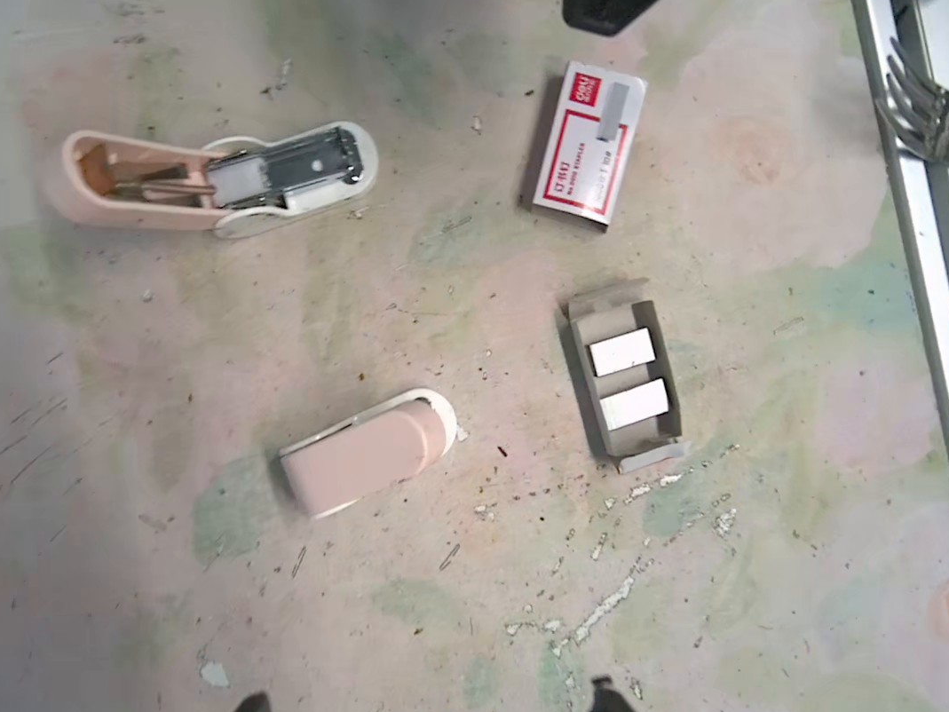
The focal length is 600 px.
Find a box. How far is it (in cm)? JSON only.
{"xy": [601, 97], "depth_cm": 22.1}
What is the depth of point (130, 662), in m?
0.248
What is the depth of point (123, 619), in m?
0.247
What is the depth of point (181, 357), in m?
0.242
